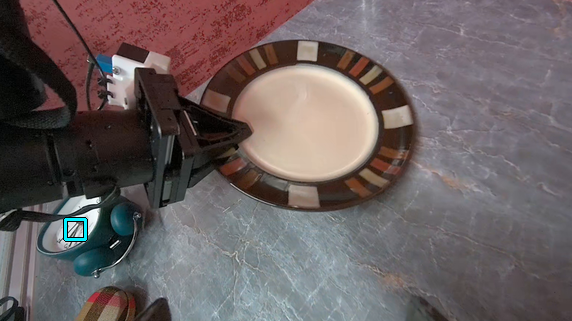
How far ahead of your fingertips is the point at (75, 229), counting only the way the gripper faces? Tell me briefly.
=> 16.8 centimeters along the approach axis.
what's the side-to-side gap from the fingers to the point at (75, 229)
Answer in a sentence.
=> My estimate is 23.6 centimeters left.
